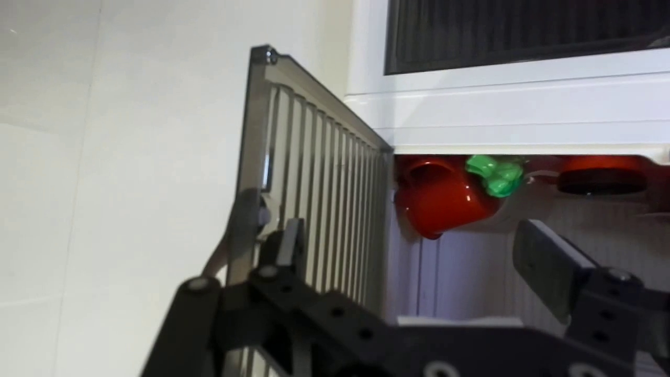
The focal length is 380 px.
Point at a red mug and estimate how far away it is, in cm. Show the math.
Location: (445, 201)
Edges: (411, 225), (467, 172)
Apparent size = sqrt((467 - 411)^2 + (225 - 172)^2) = 77 px
Real size ≈ 9.4 cm
Distance from the camera = focal length * real size / apparent size = 380 * 9.4 / 77 = 46.4 cm
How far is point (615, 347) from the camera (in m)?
0.082
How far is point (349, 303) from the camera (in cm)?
9.3
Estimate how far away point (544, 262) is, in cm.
13.9
